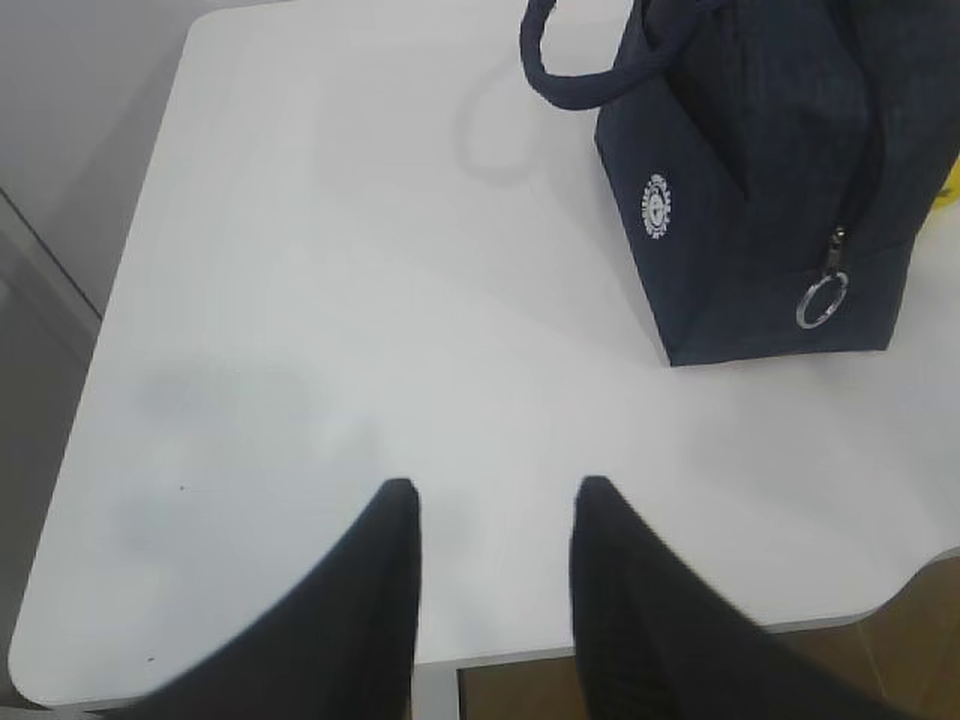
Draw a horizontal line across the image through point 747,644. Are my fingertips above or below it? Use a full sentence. The fingertips appear above point 747,644 in the image.
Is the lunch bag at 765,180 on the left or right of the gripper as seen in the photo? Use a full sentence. Compared with the jaws, the lunch bag at 765,180 is off to the right.
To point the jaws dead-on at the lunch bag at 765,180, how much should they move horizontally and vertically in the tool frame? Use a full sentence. Aligning the claw with the lunch bag at 765,180 in the gripper frame takes 0.115 m right and 0.025 m up.
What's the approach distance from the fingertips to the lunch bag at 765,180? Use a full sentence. Along the gripper's pointing direction, the lunch bag at 765,180 lies ahead of the fingertips by 0.213 m.
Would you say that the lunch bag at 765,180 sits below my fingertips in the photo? No.
